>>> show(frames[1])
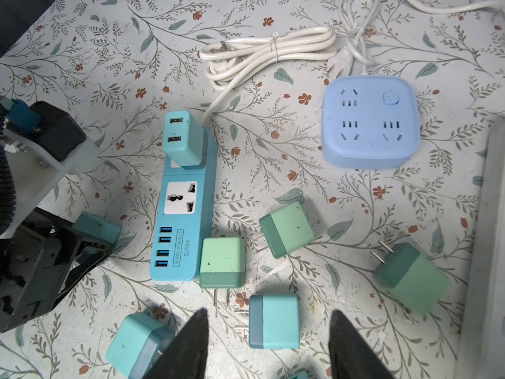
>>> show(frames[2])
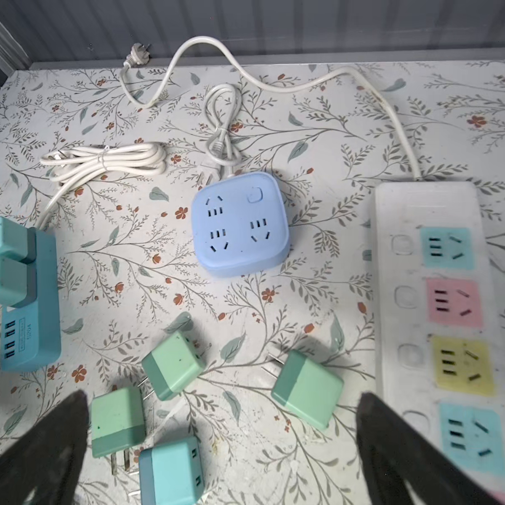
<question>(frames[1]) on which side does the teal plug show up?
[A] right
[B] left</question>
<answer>[A]</answer>
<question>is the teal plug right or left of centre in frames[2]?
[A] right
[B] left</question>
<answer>[B]</answer>
